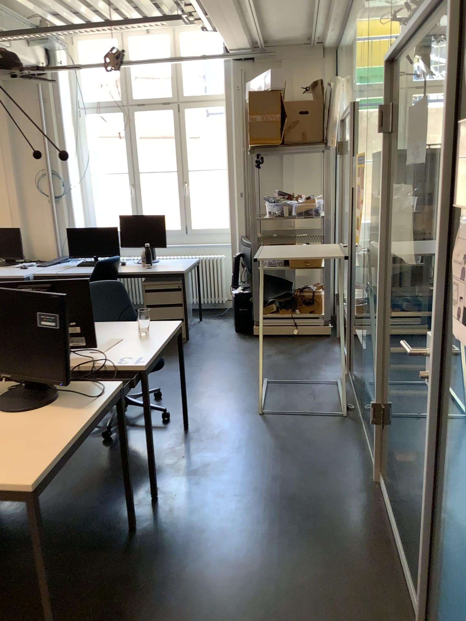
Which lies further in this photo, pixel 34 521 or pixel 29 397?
pixel 29 397

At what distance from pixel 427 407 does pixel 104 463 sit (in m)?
2.06

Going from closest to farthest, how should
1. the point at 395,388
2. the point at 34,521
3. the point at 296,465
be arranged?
1. the point at 34,521
2. the point at 395,388
3. the point at 296,465

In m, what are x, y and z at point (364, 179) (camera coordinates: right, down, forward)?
(0.97, -0.91, 3.80)

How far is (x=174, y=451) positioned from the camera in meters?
3.12

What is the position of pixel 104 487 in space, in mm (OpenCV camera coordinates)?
(-683, 985, 2758)

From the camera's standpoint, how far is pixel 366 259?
361cm

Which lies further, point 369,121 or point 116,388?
point 369,121

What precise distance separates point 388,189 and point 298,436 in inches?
64.9

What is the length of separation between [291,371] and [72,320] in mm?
2298

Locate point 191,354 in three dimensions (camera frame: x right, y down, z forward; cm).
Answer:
(-38, 48, 489)

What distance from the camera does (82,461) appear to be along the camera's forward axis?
3.04 meters

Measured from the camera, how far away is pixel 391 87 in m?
2.28

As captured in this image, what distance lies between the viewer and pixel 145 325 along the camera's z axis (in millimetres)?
3229

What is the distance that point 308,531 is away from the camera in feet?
7.76

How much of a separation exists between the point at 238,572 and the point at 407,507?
2.83 ft

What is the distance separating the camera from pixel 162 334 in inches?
118

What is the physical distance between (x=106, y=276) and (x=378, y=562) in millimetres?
1947

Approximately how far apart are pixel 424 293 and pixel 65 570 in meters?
2.23

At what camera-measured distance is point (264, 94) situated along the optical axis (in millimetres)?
4578

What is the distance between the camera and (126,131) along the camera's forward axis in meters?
2.52

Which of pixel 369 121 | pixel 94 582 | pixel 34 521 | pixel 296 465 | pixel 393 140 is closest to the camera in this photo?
pixel 34 521

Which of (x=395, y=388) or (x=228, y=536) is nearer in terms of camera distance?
(x=228, y=536)
